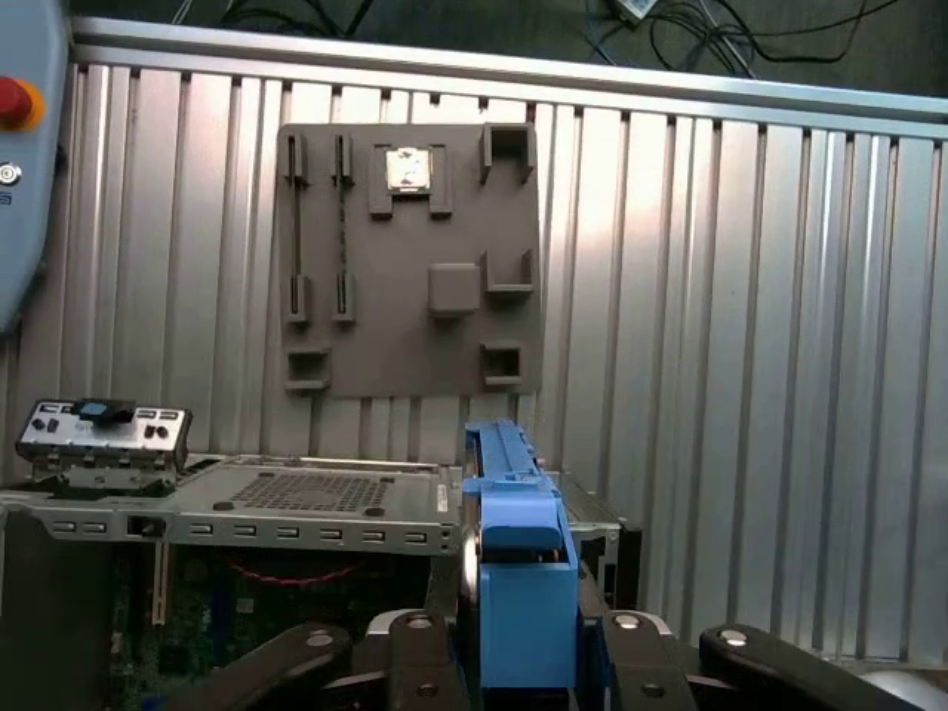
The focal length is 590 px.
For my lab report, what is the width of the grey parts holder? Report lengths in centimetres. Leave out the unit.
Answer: 20.1
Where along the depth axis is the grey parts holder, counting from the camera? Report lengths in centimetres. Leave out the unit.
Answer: 47.0
